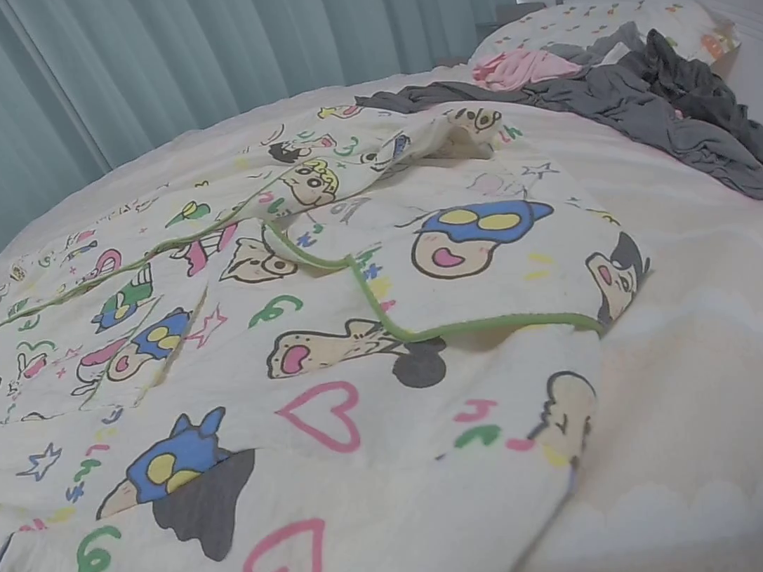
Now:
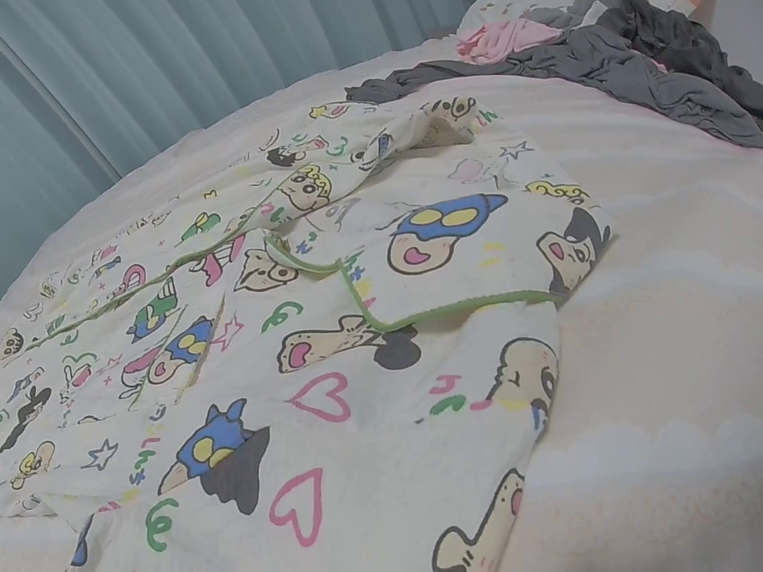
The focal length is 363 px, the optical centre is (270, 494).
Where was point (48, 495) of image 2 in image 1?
out of view
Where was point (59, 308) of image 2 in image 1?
[25, 291]
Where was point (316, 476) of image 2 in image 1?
[316, 528]
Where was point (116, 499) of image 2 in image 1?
[45, 517]
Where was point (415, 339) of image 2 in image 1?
[443, 353]
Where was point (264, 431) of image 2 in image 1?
[246, 454]
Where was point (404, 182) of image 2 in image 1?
[418, 188]
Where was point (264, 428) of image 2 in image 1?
[247, 450]
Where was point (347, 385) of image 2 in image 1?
[358, 401]
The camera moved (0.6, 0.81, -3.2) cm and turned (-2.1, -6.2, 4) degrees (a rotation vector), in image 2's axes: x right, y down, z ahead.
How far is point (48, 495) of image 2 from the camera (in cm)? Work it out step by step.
Match in image 1: out of view, so can't triangulate
Depth: about 19.8 cm
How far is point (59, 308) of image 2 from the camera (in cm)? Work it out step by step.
Match in image 1: (25, 291)
Lens distortion: too large to triangulate
Depth: about 38.0 cm
